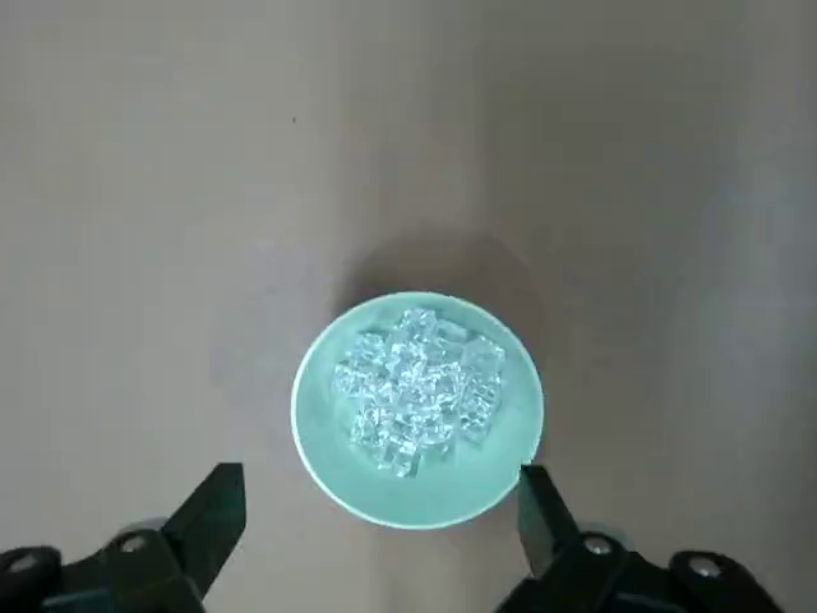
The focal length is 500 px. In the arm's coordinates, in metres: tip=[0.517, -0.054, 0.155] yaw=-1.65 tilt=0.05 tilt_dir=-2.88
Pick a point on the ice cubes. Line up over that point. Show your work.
Ice cubes: pixel (418, 385)
Spot straight below the gripper: (396, 360)
Error right in the image ≈ 0.012 m
Error up in the image ≈ -0.015 m
Image right, in the arm's axes = (cos(yaw), sin(yaw)) = (cos(-1.65), sin(-1.65)) = (-0.079, -0.997)
Image up, in the arm's axes = (-sin(yaw), cos(yaw)) = (0.997, -0.079)
Move = error right × image right + error up × image up = 0.012 × (-0.079, -0.997) + (-0.015) × (0.997, -0.079) = (-0.016, -0.011) m
New position = tip + move = (0.517, -0.054) + (-0.016, -0.011) = (0.501, -0.065) m
Distance to move = √((-0.016)² + (-0.011)²) = 0.019 m
Lined up before moving (within 0.02 m)? 0.019 < 0.02, so yes
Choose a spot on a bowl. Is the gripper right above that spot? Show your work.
Bowl: pixel (300, 446)
Spot straight below the gripper: (396, 360)
Error right in the image ≈ -0.052 m
Error up in the image ≈ -0.040 m
Image right, in the arm's axes = (cos(yaw), sin(yaw)) = (cos(-1.65), sin(-1.65)) = (-0.079, -0.997)
Image up, in the arm's axes = (-sin(yaw), cos(yaw)) = (0.997, -0.079)
Move = error right × image right + error up × image up = -0.052 × (-0.079, -0.997) + (-0.040) × (0.997, -0.079) = (-0.036, 0.055) m
New position = tip + move = (0.517, -0.054) + (-0.036, 0.055) = (0.481, 0.001) m
Distance to move = √((-0.036)² + 0.055²) = 0.066 m
Lined up (within 0.02 m)? 0.066 ≥ 0.02, so no
